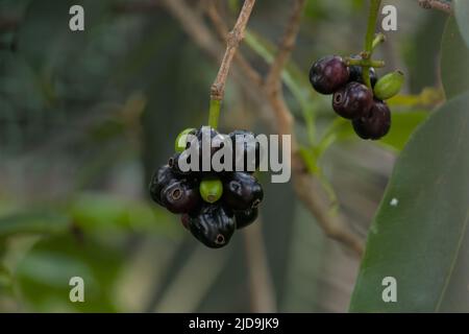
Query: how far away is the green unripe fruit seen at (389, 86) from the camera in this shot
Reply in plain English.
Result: Roughly 17.5 inches from the viewpoint.
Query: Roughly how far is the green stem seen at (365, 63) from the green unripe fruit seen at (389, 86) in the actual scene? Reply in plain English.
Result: Somewhere around 0.5 inches.
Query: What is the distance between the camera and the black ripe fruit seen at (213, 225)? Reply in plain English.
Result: Its depth is about 16.3 inches.
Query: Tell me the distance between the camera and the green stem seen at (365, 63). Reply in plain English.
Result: Roughly 17.2 inches from the viewpoint.
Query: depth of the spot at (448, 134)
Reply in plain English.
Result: Roughly 17.8 inches.
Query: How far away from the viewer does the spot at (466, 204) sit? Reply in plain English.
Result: About 18.0 inches from the camera.
